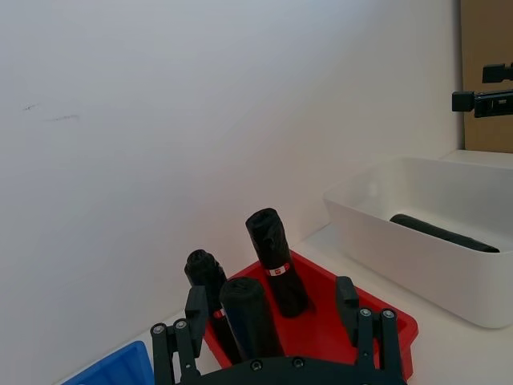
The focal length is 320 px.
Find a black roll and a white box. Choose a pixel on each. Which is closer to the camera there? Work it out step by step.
Black roll: pixel (264, 224), depth: about 39.5 cm
White box: pixel (463, 198), depth: about 50.4 cm
Depths: 39.5 < 50.4
Answer: black roll
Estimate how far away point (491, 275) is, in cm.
31.0
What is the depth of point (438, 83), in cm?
76.3
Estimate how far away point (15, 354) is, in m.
0.431
